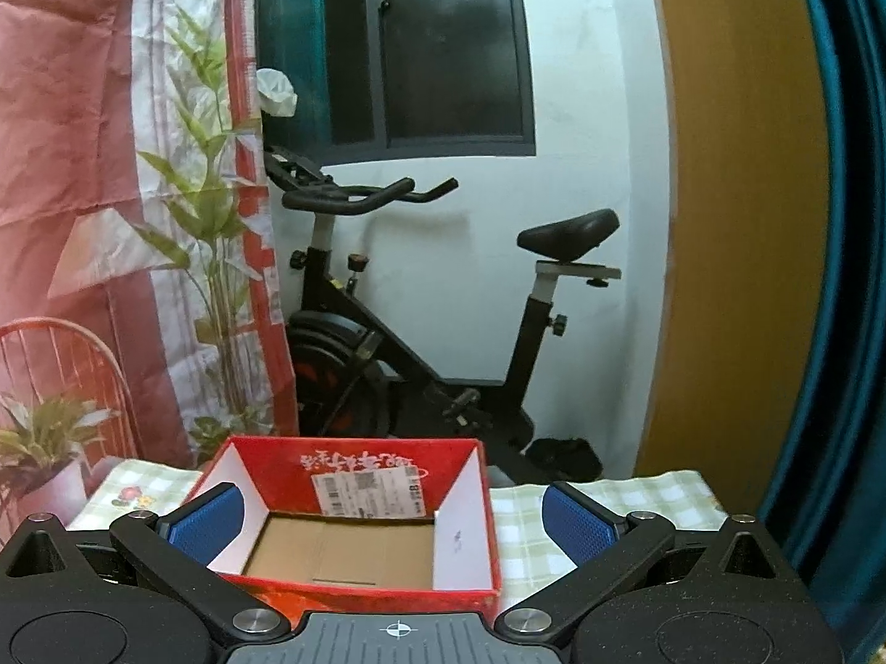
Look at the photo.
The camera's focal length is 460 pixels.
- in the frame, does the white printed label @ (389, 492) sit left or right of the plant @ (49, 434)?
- Right
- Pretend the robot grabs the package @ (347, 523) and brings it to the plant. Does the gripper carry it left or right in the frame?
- Left
